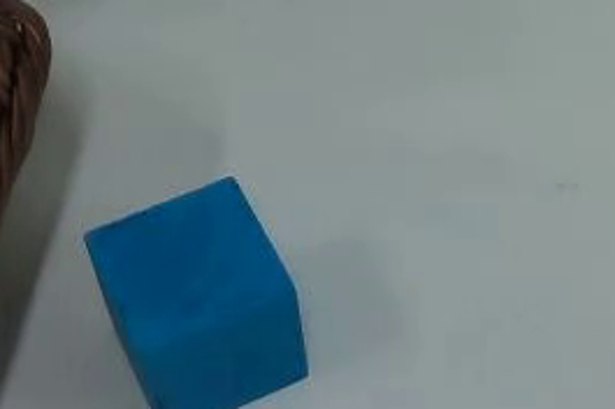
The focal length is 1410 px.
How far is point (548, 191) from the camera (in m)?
0.49
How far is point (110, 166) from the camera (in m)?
0.51
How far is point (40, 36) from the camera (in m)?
0.46
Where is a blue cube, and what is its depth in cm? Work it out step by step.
Position in the image: (198, 305)
Edge pixels: (162, 203), (245, 404)
Size in the image = √((245 - 162)² + (404 - 203)²) = 217 px
True size ≈ 6.8 cm
Depth = focal length × true size / size in the image = 1410 × 6.8 / 217 = 44.2 cm
